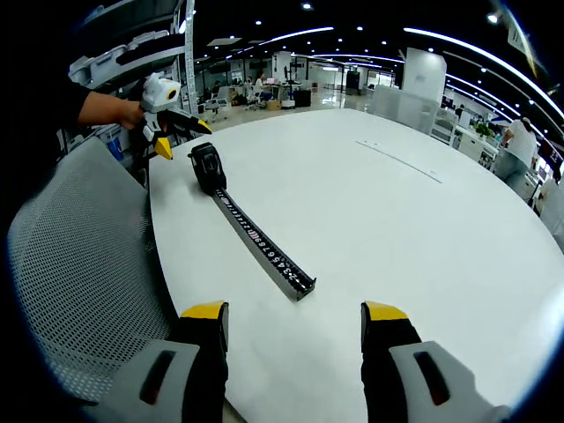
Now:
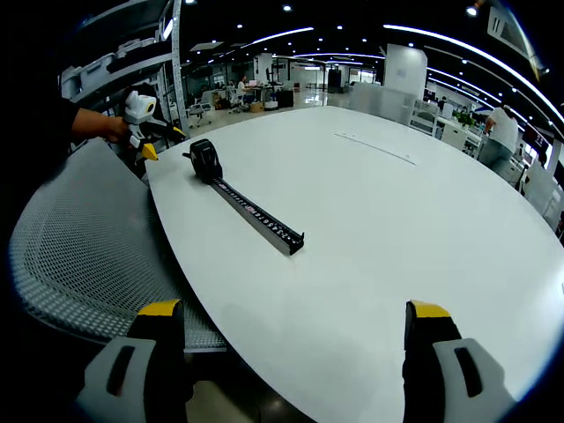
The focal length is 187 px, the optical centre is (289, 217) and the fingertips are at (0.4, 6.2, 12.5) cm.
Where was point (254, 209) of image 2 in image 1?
[258, 235]
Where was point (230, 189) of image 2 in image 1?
[233, 204]
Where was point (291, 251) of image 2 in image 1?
[298, 297]
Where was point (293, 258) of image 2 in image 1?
[300, 305]
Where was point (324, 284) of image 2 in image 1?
[333, 339]
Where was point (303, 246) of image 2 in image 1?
[313, 291]
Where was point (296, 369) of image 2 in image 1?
out of view
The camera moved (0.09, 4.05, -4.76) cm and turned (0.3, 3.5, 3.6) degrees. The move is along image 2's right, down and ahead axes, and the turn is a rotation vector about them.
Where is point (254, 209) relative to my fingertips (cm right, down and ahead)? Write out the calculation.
Match in image 1: (258, 235)
Lens distortion: small
With the camera's turn undone = (258, 235) rotated by (-0.3, -3.5, -3.6) degrees = (247, 239)
Parallax in y = 239 - 209 = 30 px
Pixels from centre = 239 - 217 = 22 px
Depth = (focal length * move down - pixels from centre * move ahead) / parallax = (187 * 4.05 - 22 * (-4.76)) / 30 = (757.35 - (-104.72)) / 30 = 862.07 / 30 = 28.7 cm
Right of the camera = (x - centre x) * depth / focal length = (254 - 289) * 28.7 / 187 = -5.4 cm
Down from the camera = (y - centre y) * depth / focal length = (209 - 217) * 28.7 / 187 = -1.2 cm
Offset = (right, down, depth) - fingertips = (-5.4, -1.2, 28.7) - (0.4, 6.2, 12.5) = (-5.8, -7.4, 16.2) cm
Between the fingers? no
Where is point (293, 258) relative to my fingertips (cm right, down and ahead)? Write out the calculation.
Match in image 1: (300, 305)
Lens distortion: too large to triangulate
Estimated depth ≈ 23.0 cm
Right of the camera = (x - centre x) * depth / focal length = (293 - 289) * 23.0 / 187 = 0.5 cm
Down from the camera = (y - centre y) * depth / focal length = (258 - 217) * 23.0 / 187 = 5.0 cm
Offset = (right, down, depth) - fingertips = (0.5, 5.0, 23.0) - (0.4, 6.2, 12.5) = (0.1, -1.2, 10.5) cm
Between the fingers? no
